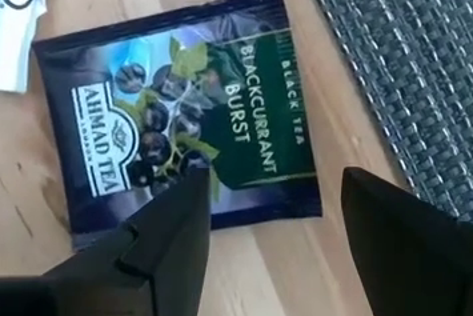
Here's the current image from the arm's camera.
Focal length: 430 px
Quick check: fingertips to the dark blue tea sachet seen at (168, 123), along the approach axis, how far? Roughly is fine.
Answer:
0.02m.
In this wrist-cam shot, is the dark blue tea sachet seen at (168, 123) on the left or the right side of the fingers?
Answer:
Left.
